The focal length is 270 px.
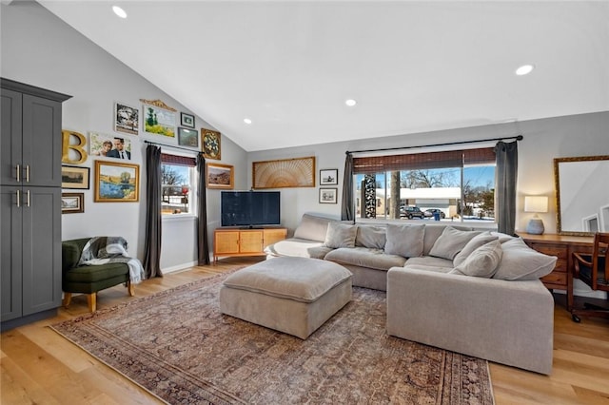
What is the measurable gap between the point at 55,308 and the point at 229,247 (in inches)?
98.2

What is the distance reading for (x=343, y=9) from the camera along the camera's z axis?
2.51 m

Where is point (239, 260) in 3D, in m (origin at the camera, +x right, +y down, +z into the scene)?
(-1.30, 1.15, 5.34)

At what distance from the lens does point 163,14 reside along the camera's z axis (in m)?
2.88

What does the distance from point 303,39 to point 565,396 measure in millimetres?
3594

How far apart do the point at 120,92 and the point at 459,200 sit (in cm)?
525

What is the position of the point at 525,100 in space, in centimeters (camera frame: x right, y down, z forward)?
(269, -124, 326)

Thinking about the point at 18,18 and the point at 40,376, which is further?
the point at 18,18

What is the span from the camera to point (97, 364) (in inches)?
76.5

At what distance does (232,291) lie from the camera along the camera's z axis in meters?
2.67

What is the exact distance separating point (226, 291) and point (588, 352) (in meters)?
3.11

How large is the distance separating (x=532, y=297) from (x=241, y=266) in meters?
4.06

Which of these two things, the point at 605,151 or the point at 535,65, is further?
the point at 605,151

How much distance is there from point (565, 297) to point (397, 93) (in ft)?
11.0

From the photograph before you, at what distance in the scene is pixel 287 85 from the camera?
368 centimetres

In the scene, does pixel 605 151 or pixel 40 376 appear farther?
pixel 605 151

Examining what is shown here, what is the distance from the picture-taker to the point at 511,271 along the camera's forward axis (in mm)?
2018

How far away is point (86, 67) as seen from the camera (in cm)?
346

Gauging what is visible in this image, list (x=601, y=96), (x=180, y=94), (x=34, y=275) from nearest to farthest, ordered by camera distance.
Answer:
1. (x=34, y=275)
2. (x=601, y=96)
3. (x=180, y=94)

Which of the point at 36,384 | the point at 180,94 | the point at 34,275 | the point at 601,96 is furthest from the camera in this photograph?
the point at 180,94

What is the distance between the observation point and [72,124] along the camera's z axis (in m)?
3.31

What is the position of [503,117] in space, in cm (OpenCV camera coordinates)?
(270, -115, 362)

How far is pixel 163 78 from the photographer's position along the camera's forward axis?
13.0ft
